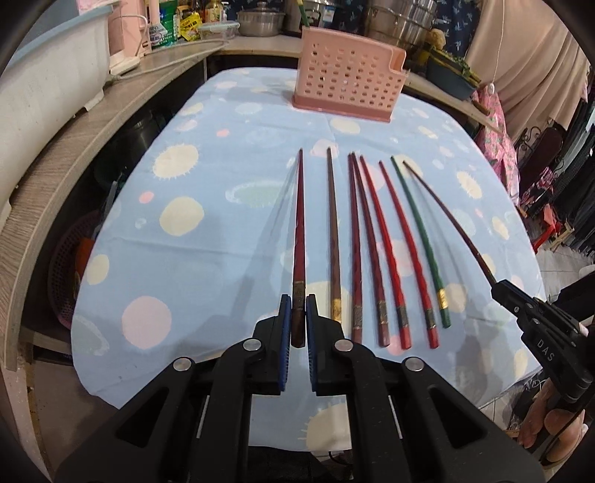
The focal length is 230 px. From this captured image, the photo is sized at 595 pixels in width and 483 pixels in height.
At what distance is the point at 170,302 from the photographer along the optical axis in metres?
0.16

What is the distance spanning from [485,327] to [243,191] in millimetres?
315

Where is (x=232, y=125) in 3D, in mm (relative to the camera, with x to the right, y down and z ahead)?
(-96, -169, 293)

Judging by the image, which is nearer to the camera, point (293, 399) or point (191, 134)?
point (293, 399)

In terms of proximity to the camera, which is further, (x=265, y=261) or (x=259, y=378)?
(x=265, y=261)

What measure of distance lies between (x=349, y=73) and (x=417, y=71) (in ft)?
2.16

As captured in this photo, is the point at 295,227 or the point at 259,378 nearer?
the point at 259,378

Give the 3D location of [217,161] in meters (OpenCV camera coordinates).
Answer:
(-0.096, -0.095, 0.250)

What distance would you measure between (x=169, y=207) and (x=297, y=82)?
11.08 inches

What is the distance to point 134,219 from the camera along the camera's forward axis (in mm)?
195

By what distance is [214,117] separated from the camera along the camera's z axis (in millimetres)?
302

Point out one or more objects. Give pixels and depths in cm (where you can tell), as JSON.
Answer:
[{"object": "white tub", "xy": [44, 70]}, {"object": "counter", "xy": [74, 123]}, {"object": "pink perforated utensil holder", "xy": [347, 80], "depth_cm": 29.3}, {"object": "dark red chopstick", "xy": [299, 223], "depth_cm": 21.3}, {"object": "pink basket", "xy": [67, 268]}]

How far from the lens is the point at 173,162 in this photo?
0.24 metres

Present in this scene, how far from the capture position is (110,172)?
0.40 metres

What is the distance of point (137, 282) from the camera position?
16.5 centimetres

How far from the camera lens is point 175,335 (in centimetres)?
15.0

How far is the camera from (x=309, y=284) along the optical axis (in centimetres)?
18.9

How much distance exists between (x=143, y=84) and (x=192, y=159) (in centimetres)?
20.7
